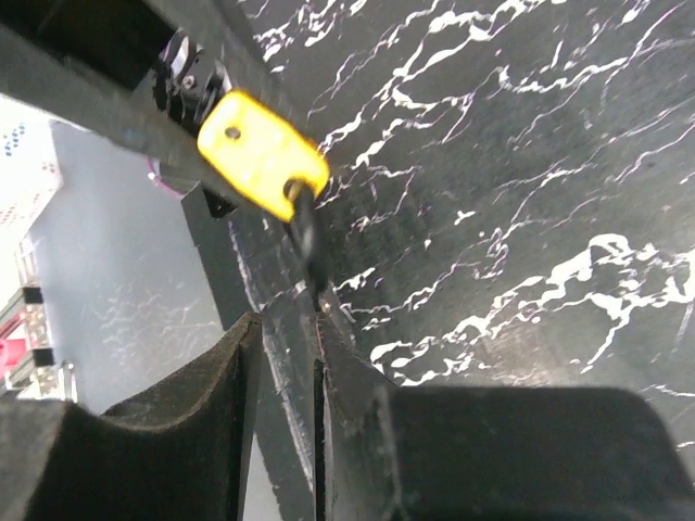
the spot at <382, 183> to the lock seen at <262, 153> depth separation: 25.2 centimetres
d(the lock seen at <262, 153>, the spot at <382, 183>): 26.0 centimetres
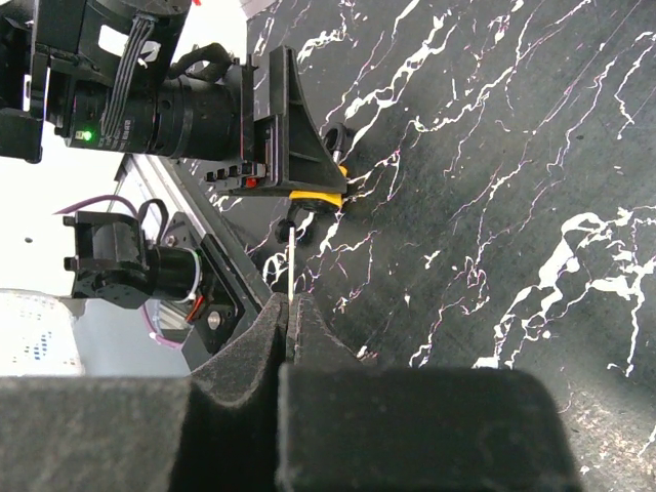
the spot at <109, 303> to the spot at <493, 280> depth separation: 40.0 centimetres
d(the spot at <247, 316>, the spot at <402, 161>): 22.4 centimetres
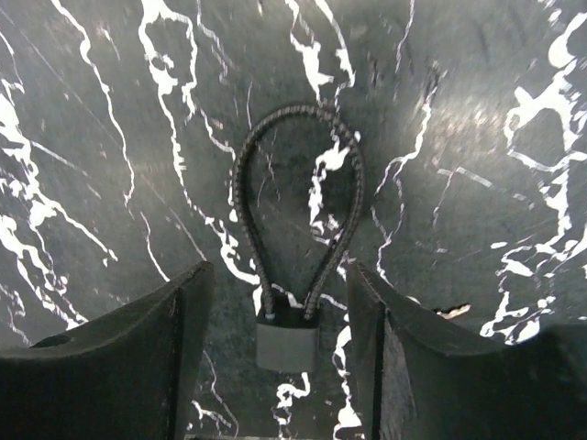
the spot at <17, 77> to the spot at <503, 99> depth separation: 2.9 centimetres
d(the spot at <330, 409>, the spot at <503, 99>): 20.5 centimetres
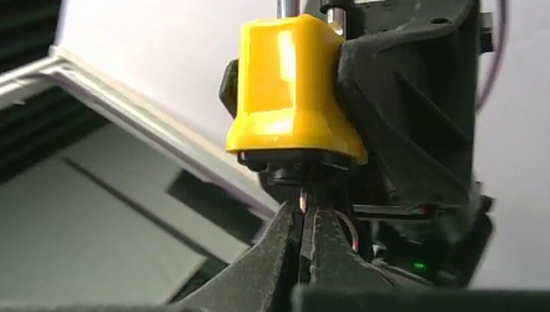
the spot at <67, 293> to the spot at <165, 112> depth separation: 180.0 centimetres
d(the spot at <455, 176>, the spot at <302, 184>): 5.9 centimetres
